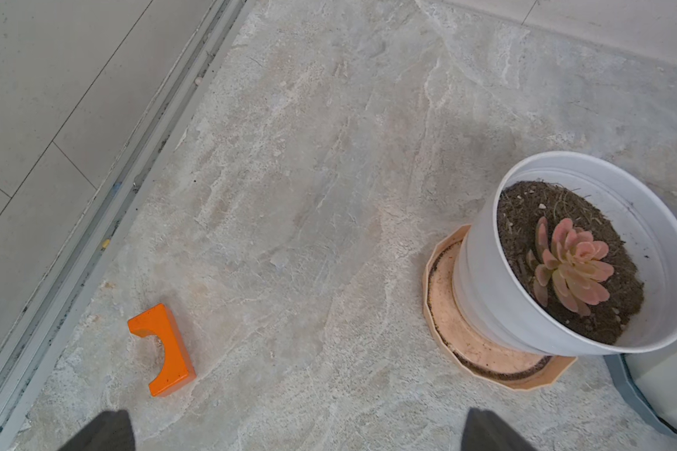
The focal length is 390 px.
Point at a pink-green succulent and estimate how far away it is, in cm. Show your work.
Position in the image: (570, 255)
Endpoints: (561, 303), (578, 227)
Size in pixels = sqrt((578 - 561)^2 + (303 - 227)^2) = 78 px
Physical size: about 5.3 cm
Depth = focal length * physical size / size in pixels = 390 * 5.3 / 78 = 26.5 cm
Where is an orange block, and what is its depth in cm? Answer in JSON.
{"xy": [157, 323], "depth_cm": 30.7}
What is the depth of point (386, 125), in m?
0.433
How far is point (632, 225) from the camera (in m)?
0.284
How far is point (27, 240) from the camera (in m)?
0.356
